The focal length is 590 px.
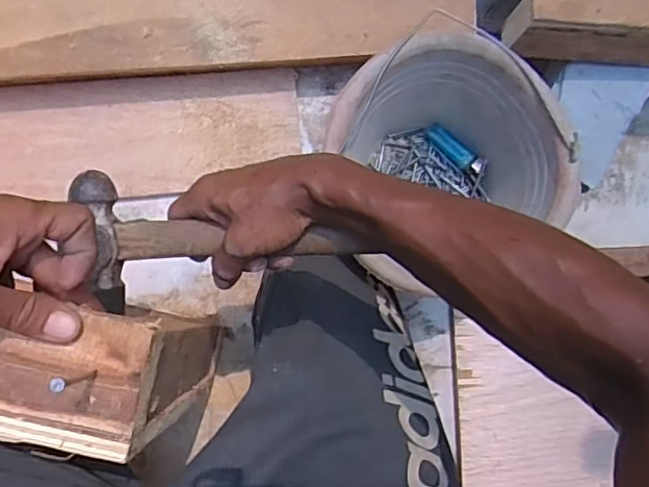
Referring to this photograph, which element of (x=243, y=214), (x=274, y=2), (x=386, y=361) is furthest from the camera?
(x=274, y=2)

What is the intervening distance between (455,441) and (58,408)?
1.692ft

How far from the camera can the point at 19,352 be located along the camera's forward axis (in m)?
0.31

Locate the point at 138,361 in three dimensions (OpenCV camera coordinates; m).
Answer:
(-0.100, 0.064, 0.318)

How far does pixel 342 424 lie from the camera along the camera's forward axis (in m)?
0.50

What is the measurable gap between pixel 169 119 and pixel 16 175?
200mm

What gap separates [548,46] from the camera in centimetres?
62.5

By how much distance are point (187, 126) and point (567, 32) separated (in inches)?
17.60

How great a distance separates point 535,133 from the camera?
2.025 ft

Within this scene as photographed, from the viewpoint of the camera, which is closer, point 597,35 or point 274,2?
point 597,35

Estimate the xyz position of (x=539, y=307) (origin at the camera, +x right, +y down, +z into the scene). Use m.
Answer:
(0.111, 0.033, 0.301)

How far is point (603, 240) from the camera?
0.75m

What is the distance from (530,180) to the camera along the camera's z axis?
24.88 inches

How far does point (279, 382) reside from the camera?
53.8 cm

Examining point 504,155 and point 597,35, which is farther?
point 504,155

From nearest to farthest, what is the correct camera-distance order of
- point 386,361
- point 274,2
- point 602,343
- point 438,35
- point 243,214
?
point 602,343
point 243,214
point 386,361
point 438,35
point 274,2

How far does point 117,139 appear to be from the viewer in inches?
28.76

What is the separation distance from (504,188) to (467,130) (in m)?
0.09

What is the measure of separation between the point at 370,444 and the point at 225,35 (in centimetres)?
47.8

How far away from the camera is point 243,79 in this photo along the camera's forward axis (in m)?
0.75

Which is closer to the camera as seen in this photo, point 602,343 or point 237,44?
point 602,343

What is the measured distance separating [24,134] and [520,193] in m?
0.60

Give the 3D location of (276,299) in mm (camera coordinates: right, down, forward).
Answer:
(-49, 56, 591)
